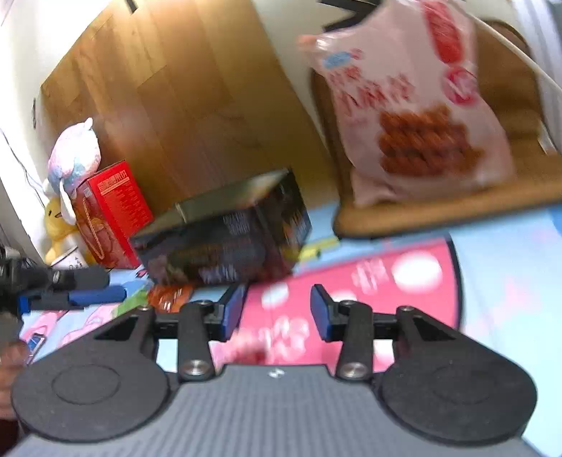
Question: Need to know how much deeper the red carton @ (x=112, y=212) is than the bag @ (x=417, y=104).
Answer: Approximately 20.1 cm

Question: Find the distance between the spot @ (x=443, y=212) and the camera.
Answer: Approximately 21.3 cm

Question: Less than 30 cm between the lens and pixel (x=464, y=191)?
Answer: Yes

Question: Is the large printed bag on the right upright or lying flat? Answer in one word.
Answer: Upright

Question: Tell me the distance from the camera to the dark box @ (x=227, y=240).
Answer: Approximately 22.7 cm

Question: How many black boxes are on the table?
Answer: There is one black box.

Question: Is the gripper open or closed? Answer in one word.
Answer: Open

